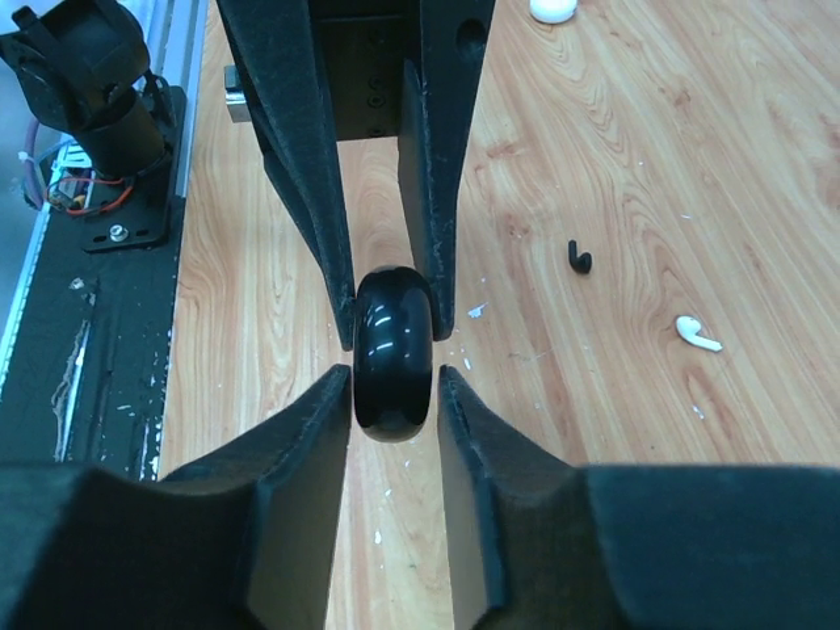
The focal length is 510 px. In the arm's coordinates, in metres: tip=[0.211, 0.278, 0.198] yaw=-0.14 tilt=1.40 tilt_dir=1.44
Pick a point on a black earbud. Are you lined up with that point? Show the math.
Black earbud: pixel (583, 260)
Going straight down, the gripper lands at: (394, 378)
Gap right in the picture ≈ 0.127 m
Gap up in the picture ≈ 0.166 m
Picture right, in the arm's axes = (cos(yaw), sin(yaw)) = (cos(-0.14), sin(-0.14)) = (0.990, -0.140)
Picture up, in the arm's axes = (-sin(yaw), cos(yaw)) = (0.140, 0.990)
Move = gap right × picture right + gap up × picture up = 0.127 × (0.990, -0.140) + 0.166 × (0.140, 0.990) = (0.149, 0.147) m
New position = tip + move = (0.211, 0.278) + (0.149, 0.147) = (0.360, 0.425) m
Length of the move = √(0.149² + 0.147²) = 0.209 m
Lined up (within 0.02 m)? 0.209 ≥ 0.02, so no
